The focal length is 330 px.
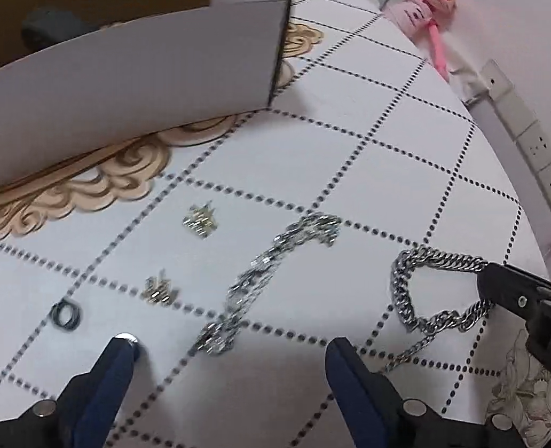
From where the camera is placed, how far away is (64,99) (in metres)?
0.108

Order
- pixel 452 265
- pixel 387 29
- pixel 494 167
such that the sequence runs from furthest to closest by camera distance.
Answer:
pixel 387 29, pixel 494 167, pixel 452 265

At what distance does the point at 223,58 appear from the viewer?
0.418 feet

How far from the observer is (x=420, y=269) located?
5.86 inches

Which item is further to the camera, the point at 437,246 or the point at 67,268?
the point at 437,246

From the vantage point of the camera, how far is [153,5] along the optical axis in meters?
0.181

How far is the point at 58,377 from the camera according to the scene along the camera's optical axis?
0.330 ft

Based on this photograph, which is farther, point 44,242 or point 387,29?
point 387,29

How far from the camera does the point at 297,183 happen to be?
155mm

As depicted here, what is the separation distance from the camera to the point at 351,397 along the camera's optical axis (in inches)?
3.38

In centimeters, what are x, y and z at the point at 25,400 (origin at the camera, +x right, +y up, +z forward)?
(-10.3, -7.3, 9.2)

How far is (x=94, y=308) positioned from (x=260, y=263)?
72mm

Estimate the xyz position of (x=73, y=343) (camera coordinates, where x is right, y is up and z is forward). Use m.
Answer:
(-0.081, -0.048, 0.108)

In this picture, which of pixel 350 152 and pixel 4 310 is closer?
pixel 4 310

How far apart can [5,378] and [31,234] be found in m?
0.069

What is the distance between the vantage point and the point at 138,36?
99mm

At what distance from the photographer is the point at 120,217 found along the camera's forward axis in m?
0.133

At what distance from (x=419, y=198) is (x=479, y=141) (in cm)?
9.0

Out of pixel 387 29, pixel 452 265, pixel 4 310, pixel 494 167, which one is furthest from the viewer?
pixel 387 29

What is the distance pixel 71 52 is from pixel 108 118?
4.2 cm

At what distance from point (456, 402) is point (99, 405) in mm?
153

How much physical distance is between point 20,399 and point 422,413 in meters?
0.151

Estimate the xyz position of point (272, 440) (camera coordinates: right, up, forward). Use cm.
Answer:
(0.1, -8.3, 10.8)
